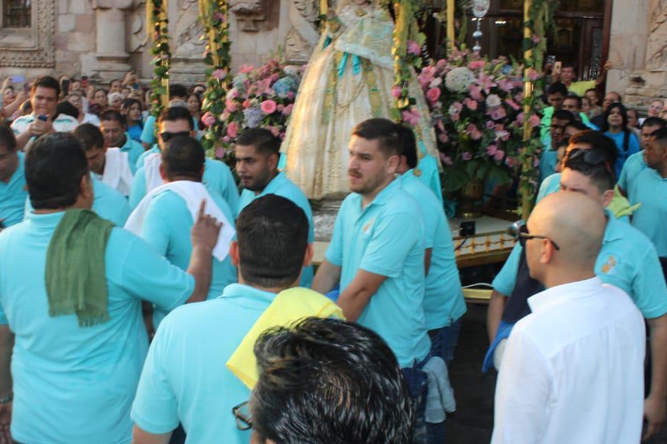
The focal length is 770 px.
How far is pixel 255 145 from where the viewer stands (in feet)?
13.6

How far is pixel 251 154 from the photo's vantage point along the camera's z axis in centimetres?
414

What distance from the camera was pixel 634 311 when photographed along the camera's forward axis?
2.43m

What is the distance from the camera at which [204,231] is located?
115 inches

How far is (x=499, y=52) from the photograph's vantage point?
1471 centimetres

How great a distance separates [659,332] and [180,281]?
2034 mm

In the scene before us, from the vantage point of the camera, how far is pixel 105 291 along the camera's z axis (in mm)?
2619

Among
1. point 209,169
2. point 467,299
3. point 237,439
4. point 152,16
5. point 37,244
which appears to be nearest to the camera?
point 237,439

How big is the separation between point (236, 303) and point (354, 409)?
891 millimetres

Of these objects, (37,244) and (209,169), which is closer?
(37,244)

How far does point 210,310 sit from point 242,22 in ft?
34.3

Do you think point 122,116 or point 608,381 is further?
point 122,116

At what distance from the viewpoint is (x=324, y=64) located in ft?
21.3

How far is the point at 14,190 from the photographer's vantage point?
4.55 meters

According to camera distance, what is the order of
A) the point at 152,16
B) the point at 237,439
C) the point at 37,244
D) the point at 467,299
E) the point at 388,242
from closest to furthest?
the point at 237,439 → the point at 37,244 → the point at 388,242 → the point at 467,299 → the point at 152,16

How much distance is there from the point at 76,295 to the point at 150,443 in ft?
2.14

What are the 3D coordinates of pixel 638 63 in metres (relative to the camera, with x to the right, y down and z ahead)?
(4.27, -2.22, 10.90)

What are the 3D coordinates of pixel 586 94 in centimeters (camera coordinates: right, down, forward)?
(326, -165, 1004)

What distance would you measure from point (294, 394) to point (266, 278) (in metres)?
0.90

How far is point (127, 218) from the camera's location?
4.09 m

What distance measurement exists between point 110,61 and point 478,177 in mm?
9543

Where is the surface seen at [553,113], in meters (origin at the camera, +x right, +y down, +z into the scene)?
(2.29, -1.13, 8.06)

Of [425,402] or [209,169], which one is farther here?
[209,169]
